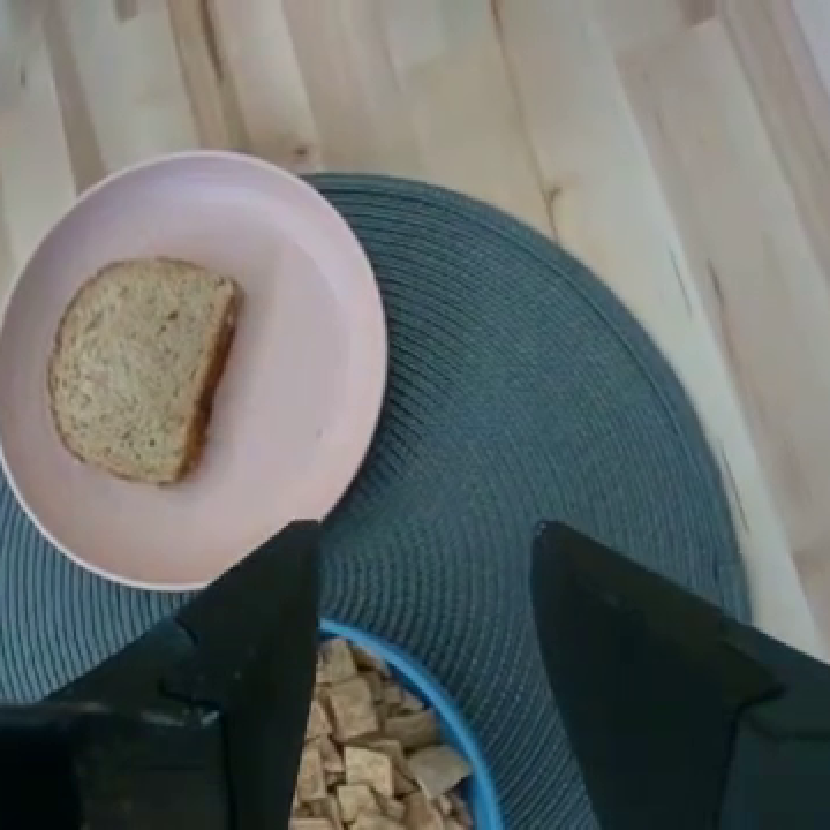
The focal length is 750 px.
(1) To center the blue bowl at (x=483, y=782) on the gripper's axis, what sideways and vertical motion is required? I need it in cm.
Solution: 2.8 centimetres to the right, then 12.9 centimetres down
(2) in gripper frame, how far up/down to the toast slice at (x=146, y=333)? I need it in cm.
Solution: 2.3 centimetres down
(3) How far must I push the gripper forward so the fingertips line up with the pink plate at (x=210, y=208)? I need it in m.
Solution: 0.265 metres
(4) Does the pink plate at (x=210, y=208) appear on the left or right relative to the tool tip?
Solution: left
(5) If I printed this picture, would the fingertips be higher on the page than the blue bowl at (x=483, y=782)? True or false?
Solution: true
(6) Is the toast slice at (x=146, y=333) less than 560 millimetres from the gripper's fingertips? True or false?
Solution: true
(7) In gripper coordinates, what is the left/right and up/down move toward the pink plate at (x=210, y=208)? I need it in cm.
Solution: 8.0 centimetres to the left, then 3.0 centimetres up
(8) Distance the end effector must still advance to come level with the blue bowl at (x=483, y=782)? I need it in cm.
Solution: 8.3 centimetres
